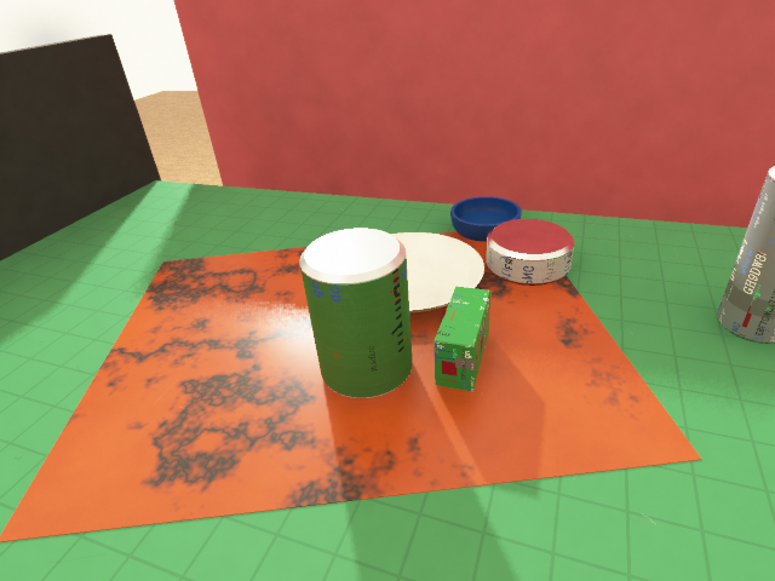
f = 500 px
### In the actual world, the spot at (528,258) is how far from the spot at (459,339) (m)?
0.153

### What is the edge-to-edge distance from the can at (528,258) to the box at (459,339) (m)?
0.080

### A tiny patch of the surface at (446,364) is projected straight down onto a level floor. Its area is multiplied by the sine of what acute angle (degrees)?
0

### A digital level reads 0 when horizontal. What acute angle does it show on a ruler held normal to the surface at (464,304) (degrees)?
90

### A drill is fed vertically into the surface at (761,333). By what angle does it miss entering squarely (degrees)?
90

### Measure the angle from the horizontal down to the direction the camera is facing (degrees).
33

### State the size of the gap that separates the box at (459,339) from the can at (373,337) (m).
0.021

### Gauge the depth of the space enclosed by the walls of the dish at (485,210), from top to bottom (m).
0.017

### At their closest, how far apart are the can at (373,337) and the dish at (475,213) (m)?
0.194

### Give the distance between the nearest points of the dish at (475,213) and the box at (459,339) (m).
0.158

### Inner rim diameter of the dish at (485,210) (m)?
0.073

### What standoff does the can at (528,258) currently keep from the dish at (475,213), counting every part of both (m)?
0.013

